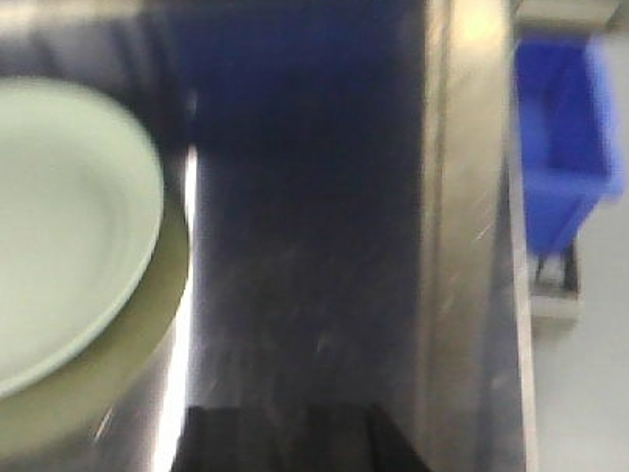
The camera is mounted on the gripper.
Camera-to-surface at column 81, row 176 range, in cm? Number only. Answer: 43
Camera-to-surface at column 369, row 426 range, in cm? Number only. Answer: 11
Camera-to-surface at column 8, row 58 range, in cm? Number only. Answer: 52
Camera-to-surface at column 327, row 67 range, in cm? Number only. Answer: 49
